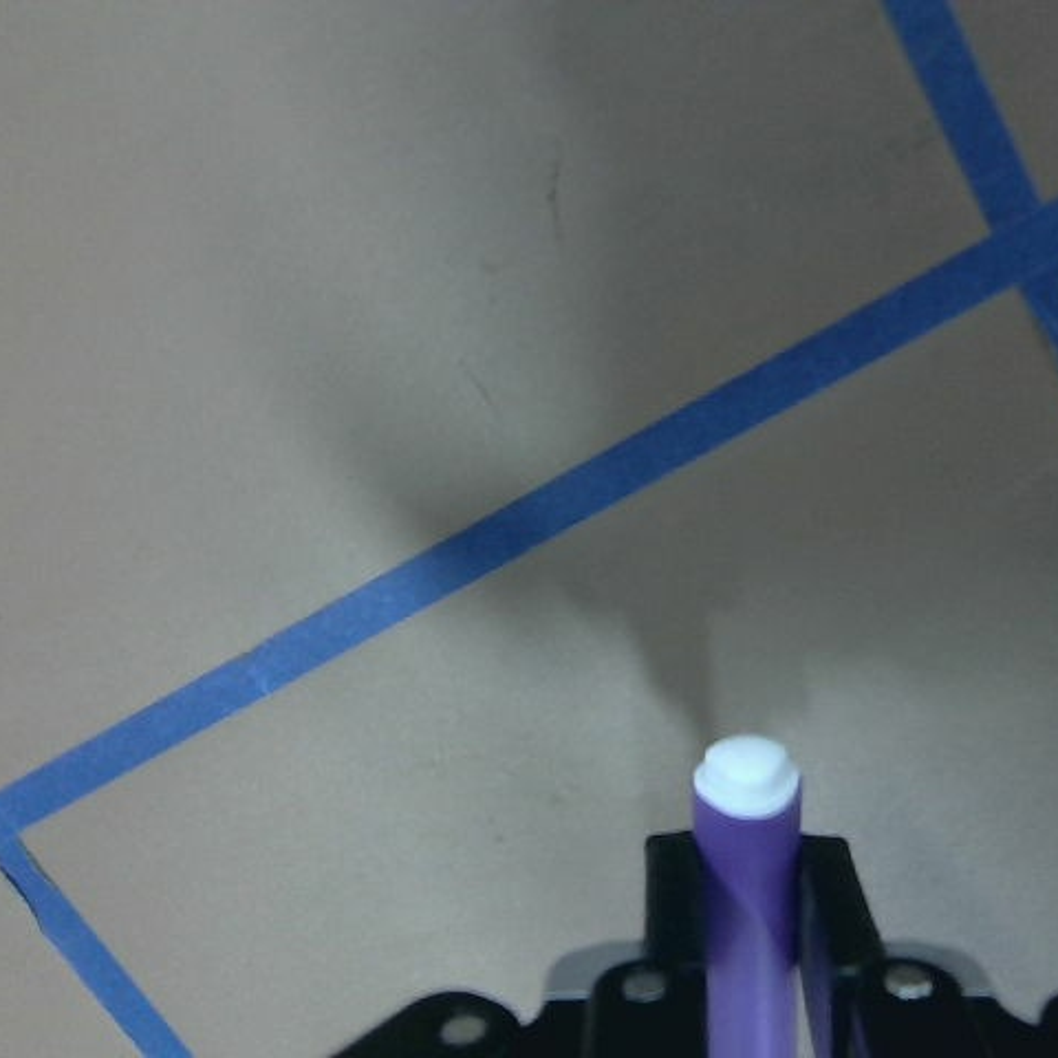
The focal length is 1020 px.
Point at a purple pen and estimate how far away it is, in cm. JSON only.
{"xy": [746, 776], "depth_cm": 14.7}
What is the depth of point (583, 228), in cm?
18.5
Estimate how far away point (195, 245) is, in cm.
18.6
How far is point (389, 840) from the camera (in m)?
0.217
